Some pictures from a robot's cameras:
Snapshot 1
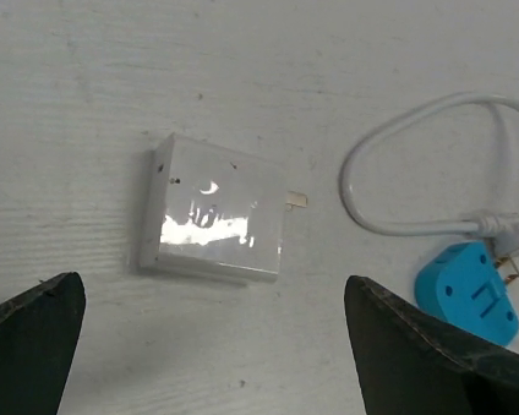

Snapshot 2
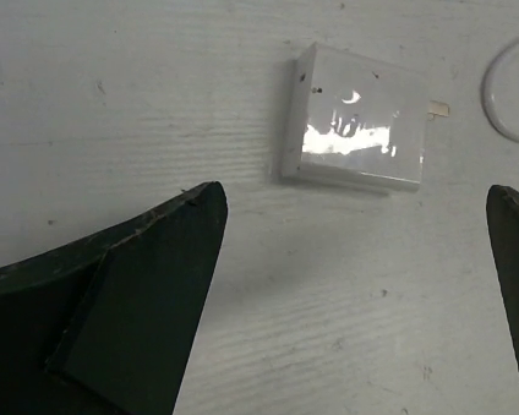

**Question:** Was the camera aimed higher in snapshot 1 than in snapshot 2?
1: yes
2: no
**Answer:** 1

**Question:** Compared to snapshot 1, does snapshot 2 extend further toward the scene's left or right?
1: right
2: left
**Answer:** 2

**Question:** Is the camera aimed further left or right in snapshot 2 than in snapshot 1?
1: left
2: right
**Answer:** 1

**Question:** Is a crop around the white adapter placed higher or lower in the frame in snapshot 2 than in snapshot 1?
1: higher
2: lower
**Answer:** 1

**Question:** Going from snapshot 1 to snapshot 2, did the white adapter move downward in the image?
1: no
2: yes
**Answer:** 1

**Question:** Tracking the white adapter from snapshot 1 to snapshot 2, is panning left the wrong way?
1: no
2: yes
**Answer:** 2

